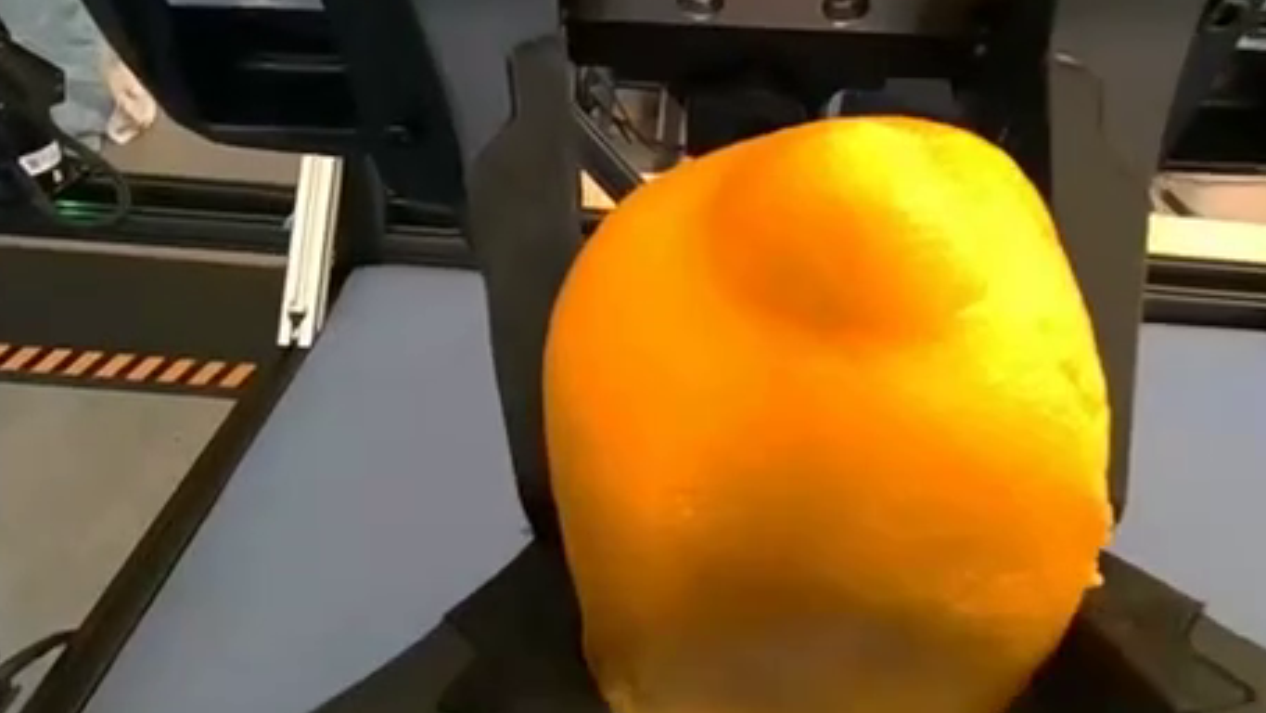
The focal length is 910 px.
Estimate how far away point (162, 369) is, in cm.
50.5
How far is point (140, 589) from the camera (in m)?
0.378
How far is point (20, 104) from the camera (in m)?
0.573
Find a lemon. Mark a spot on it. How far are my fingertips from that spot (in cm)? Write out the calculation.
Where the fingertips would meet: pixel (763, 557), depth ≈ 10.9 cm
Lemon: pixel (824, 444), depth ≈ 6.5 cm
Ahead = object depth - fingertip depth = 6.5 - 10.9 = -4.4 cm
Right of the fingertips ≈ 0.0 cm
Down from the fingertips ≈ -1.6 cm
Straight-line distance = sqrt(ahead^2 + right^2 + down^2) = sqrt((-4.4)^2 + 0.0^2 + (-1.6)^2) = 4.7 cm
